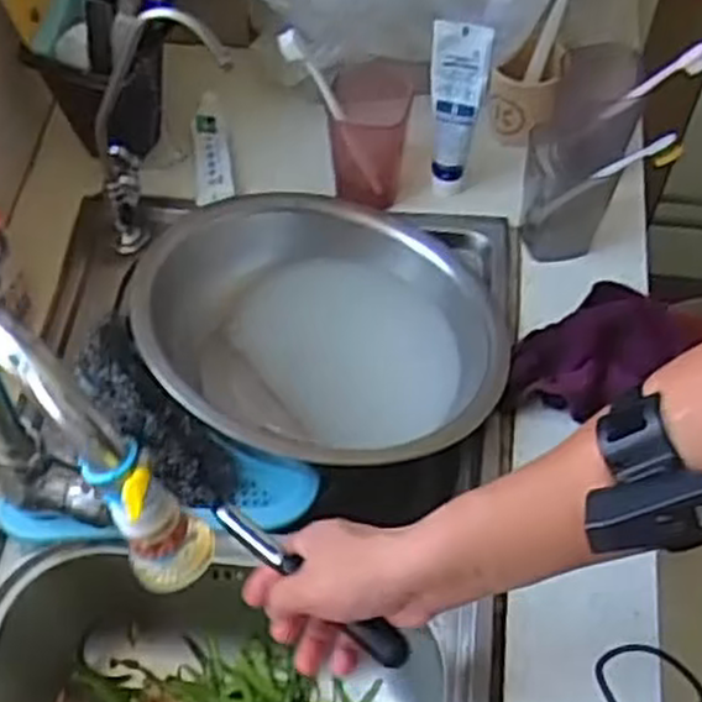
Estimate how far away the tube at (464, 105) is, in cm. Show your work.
Endpoints: (463, 21), (451, 190)
Actual size ≈ 15.0 cm
Apparent size = √((463 - 451)² + (190 - 21)²) = 169 px
Focal length ≈ 950 px
Distance = focal length · actual size / apparent size = 950 · 15.0 / 169 = 84.3 cm
